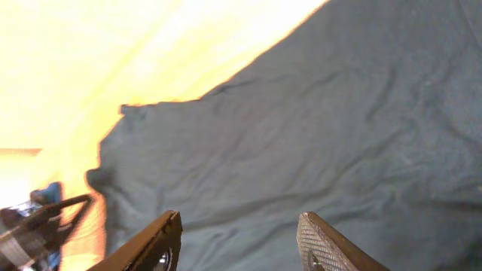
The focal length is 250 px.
After going 90 mm forward, am I still short of the cloth located at (335, 134)? (yes/no)
Answer:
yes
how far left-right is the cloth located at (335, 134) relative to the hand
Reply in plain English.
Answer:
The left/right gap between the gripper fingers and the cloth located at (335, 134) measures 90 mm to the right.
